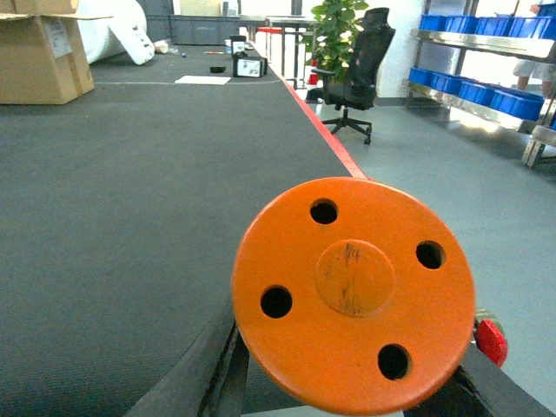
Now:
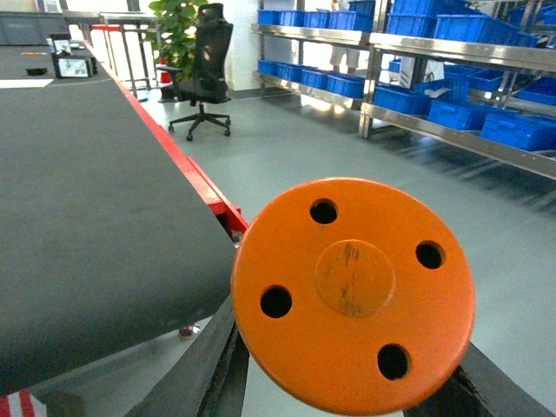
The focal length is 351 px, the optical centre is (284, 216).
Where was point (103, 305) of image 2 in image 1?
hidden
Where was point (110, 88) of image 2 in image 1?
[280, 89]
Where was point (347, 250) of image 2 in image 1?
moved
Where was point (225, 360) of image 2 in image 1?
on the gripper
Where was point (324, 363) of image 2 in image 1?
moved
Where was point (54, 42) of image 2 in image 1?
[232, 43]
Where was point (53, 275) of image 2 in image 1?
hidden
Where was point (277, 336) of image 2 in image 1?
moved
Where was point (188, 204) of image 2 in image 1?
hidden
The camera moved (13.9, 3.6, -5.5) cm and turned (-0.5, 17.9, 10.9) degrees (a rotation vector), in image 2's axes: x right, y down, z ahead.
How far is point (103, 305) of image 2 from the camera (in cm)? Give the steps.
In image 1: hidden, so can't triangulate
Estimated depth ≈ 39.4 cm
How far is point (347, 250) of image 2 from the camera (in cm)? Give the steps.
In image 1: it moved, so can't triangulate
Estimated depth ≈ 6.5 cm
